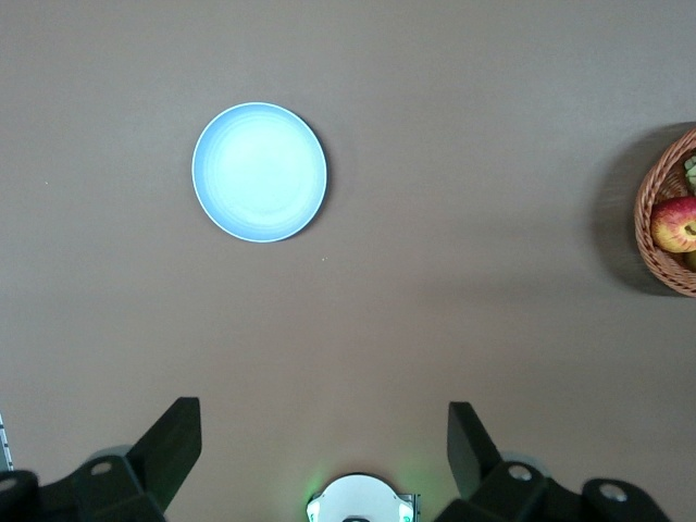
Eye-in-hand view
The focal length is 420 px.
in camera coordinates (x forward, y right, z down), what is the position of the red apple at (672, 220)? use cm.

(53.9, 41.4, -5.9)

